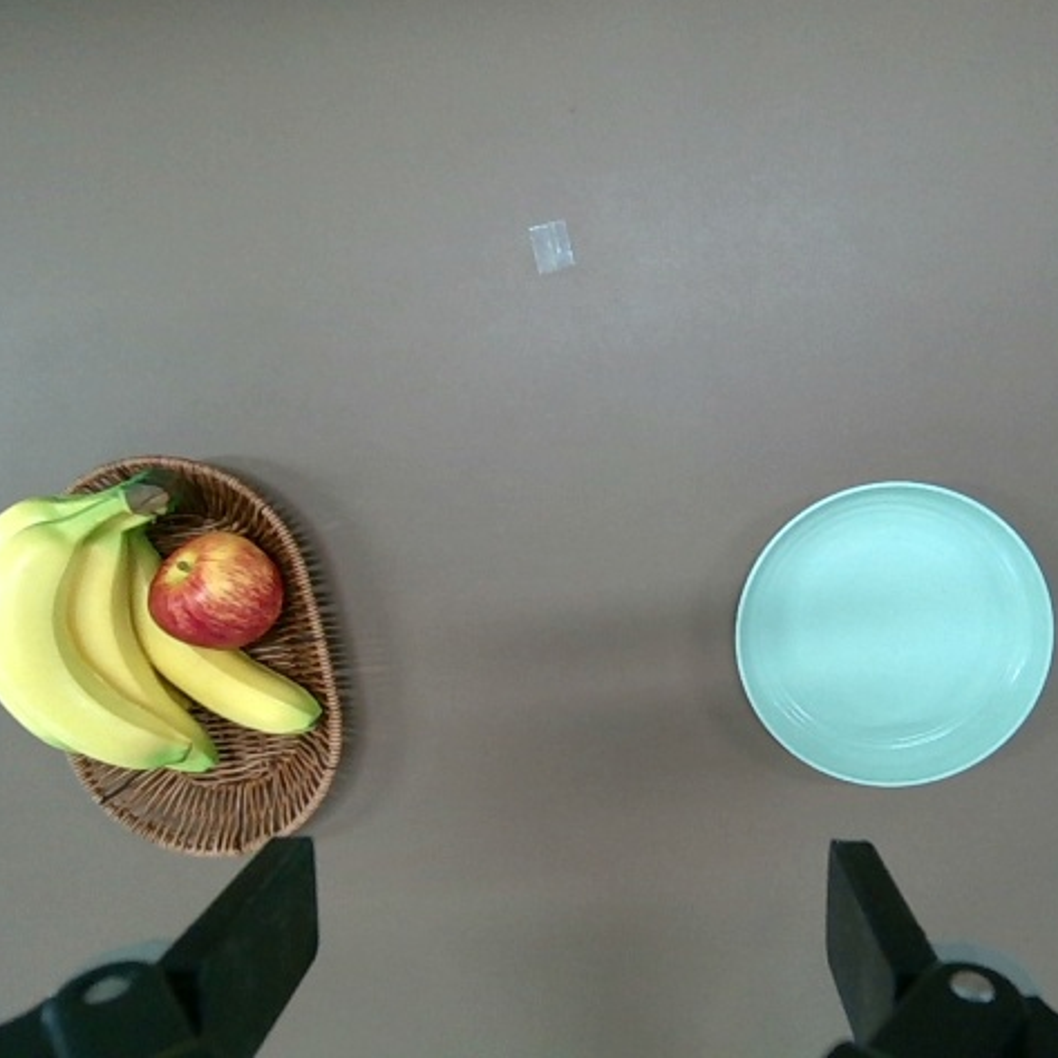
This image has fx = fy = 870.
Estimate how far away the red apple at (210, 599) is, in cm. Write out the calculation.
Actual span ≈ 7.3 cm
Edge pixels: (174, 636), (261, 549)
Apparent span = sqrt((261 - 174)^2 + (636 - 549)^2) = 123 px
Distance from the camera = focal length * actual span / apparent span = 870 * 7.3 / 123 = 51.6 cm
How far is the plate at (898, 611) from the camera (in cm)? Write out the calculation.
Actual span ≈ 19.5 cm
Edge pixels: (737, 634), (1052, 634)
Apparent span = 1052 - 737 = 315 px
Distance from the camera = focal length * actual span / apparent span = 870 * 19.5 / 315 = 53.9 cm
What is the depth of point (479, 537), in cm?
58.3
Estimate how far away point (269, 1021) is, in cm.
12.9
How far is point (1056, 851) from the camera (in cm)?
57.8
